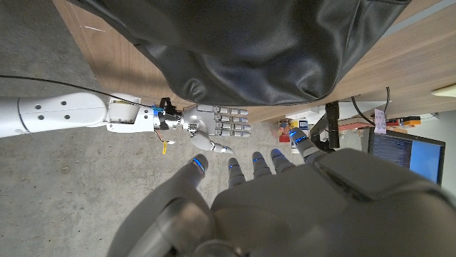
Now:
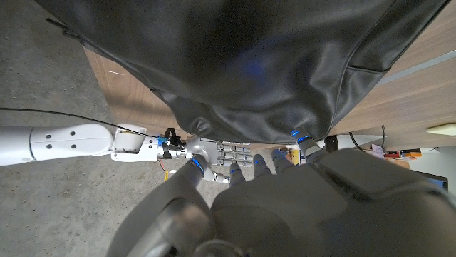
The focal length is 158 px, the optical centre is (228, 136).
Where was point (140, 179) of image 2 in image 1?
[139, 152]
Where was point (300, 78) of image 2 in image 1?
[306, 13]
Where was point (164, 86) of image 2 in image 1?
[147, 31]
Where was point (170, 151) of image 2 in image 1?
[167, 121]
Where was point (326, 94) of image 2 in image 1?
[335, 35]
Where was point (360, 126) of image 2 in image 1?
[363, 88]
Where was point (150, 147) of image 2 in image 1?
[146, 117]
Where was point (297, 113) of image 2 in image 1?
[300, 65]
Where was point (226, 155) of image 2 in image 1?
[224, 126]
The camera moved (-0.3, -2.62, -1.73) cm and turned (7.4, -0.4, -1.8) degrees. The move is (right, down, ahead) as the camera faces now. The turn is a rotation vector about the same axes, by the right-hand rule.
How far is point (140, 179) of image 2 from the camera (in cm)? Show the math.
Same point in image 1: (139, 152)
Lens distortion: small
Without the rotation = (139, 152) rotated by (-7.4, 0.4, 1.8) degrees = (138, 170)
Parallax in y = 170 − 179 = -9 px, too small to triangulate
Depth ≈ 77.0 cm
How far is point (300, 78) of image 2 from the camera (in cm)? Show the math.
Same point in image 1: (306, 13)
Lens distortion: small, but non-square pixels can throw off triangulation
Depth ≈ 19.2 cm
